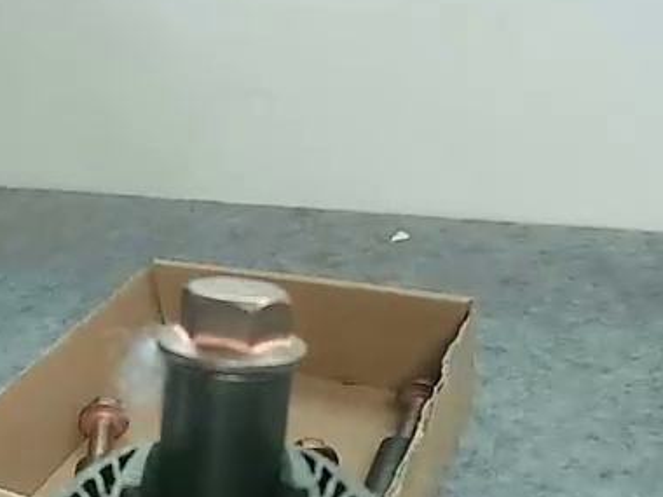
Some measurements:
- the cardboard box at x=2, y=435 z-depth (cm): 28.1
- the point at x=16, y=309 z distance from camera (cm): 44.0
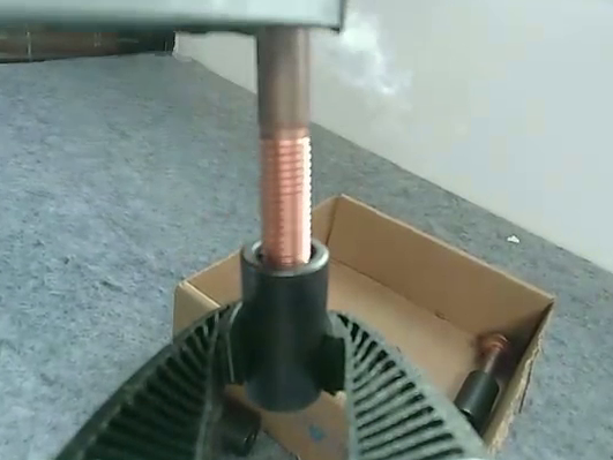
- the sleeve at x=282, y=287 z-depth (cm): 10.5
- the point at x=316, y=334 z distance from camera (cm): 11.3
